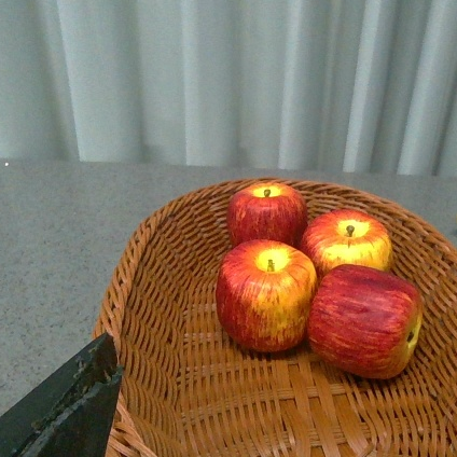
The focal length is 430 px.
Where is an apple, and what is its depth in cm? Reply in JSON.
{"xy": [365, 312], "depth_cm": 24.2}
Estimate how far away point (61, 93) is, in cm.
64.7
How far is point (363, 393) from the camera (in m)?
0.263
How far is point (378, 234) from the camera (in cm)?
31.7
